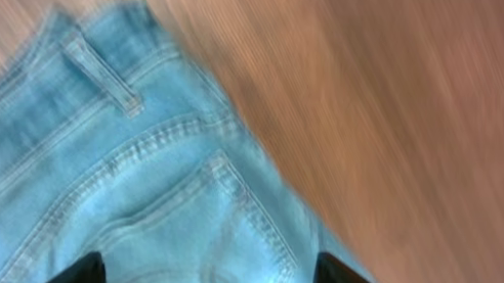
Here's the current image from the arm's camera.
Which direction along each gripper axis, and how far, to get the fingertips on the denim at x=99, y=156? 81 millimeters left, then 37 millimeters down, then 143 millimeters forward.
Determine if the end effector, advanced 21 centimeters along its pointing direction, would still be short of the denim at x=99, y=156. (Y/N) N.
